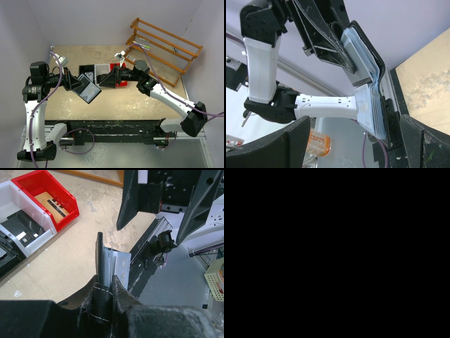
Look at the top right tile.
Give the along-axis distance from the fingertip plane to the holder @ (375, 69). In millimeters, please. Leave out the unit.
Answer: 59
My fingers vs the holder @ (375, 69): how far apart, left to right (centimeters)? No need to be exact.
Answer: right by 2
